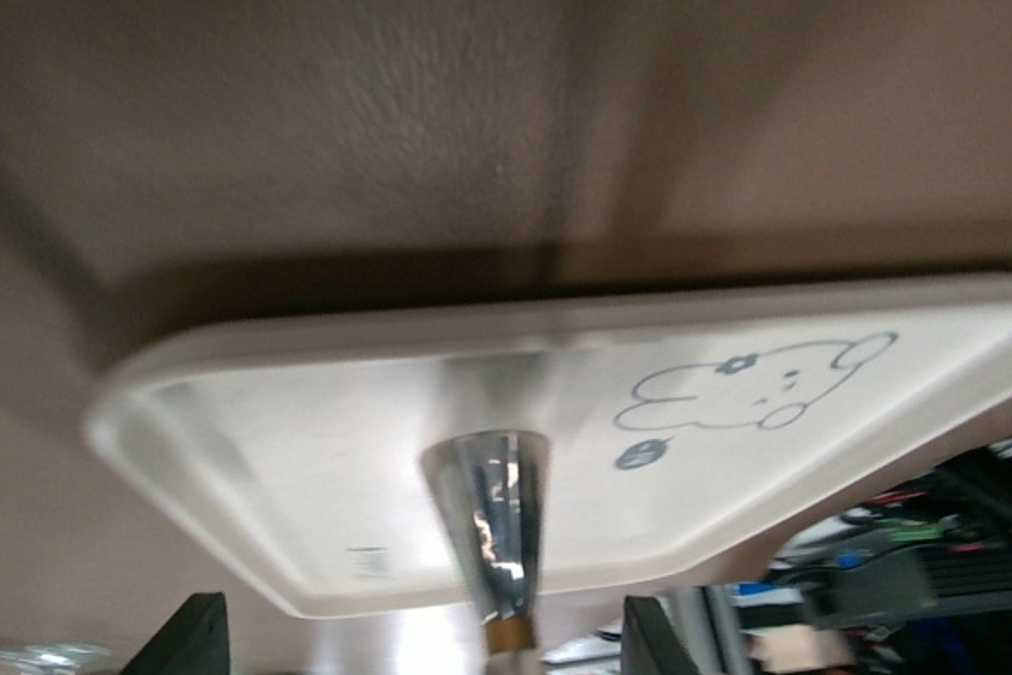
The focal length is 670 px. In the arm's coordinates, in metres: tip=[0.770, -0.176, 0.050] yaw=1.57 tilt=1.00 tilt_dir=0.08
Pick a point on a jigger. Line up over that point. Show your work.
Jigger: pixel (486, 477)
Spot straight below the gripper: (403, 445)
Error right in the image ≈ 0.021 m
Error up in the image ≈ -0.004 m
Image right, in the arm's axes = (cos(yaw), sin(yaw)) = (cos(1.57), sin(1.57)) = (0.001, 1.000)
Image up, in the arm's axes = (-sin(yaw), cos(yaw)) = (-1.000, 0.001)
Move = error right × image right + error up × image up = 0.021 × (0.001, 1.000) + (-0.004) × (-1.000, 0.001) = (0.004, 0.021) m
New position = tip + move = (0.770, -0.176) + (0.004, 0.021) = (0.774, -0.155) m
Length of the move = √(0.004² + 0.021²) = 0.021 m
Lined up before moving (within 0.02 m)? 0.021 ≥ 0.02, so no
